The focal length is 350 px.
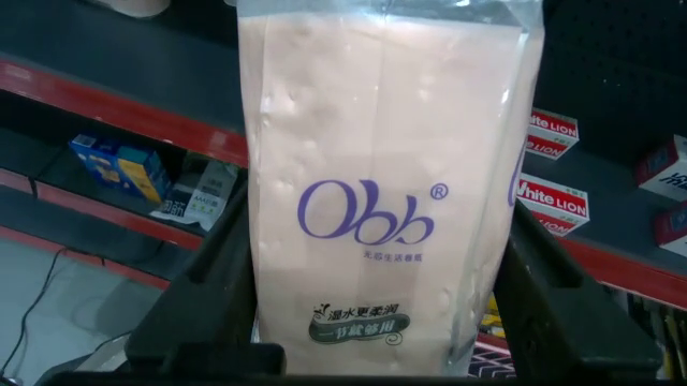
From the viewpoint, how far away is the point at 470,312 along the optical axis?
91 millimetres

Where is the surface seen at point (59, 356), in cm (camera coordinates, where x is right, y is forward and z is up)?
(-86.5, 107.3, -49.5)

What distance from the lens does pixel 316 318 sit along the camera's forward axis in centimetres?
8.9

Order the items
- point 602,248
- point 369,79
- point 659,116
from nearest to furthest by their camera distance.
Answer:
point 369,79 → point 602,248 → point 659,116

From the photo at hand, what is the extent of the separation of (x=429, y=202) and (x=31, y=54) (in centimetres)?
58.3

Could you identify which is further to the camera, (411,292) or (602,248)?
(602,248)

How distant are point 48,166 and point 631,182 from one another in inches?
44.80

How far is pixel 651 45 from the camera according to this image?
0.49m

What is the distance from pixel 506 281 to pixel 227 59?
0.49m

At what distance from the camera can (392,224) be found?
78mm

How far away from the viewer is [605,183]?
45.4cm

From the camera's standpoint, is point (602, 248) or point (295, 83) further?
point (602, 248)

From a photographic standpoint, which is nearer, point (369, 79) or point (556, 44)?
point (369, 79)

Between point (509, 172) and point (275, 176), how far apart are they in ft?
0.17

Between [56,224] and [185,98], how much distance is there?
104.0 centimetres

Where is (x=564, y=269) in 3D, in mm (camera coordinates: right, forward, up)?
(52, 82, -17)

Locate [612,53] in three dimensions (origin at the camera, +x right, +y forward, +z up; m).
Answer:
(0.401, 0.512, 0.211)

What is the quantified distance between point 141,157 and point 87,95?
28.8cm

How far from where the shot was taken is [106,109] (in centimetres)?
43.7

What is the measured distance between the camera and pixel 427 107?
0.226ft

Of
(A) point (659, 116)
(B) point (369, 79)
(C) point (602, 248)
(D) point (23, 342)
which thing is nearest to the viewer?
(B) point (369, 79)

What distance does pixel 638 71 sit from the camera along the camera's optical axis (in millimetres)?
520

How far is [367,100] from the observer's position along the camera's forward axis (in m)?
0.07
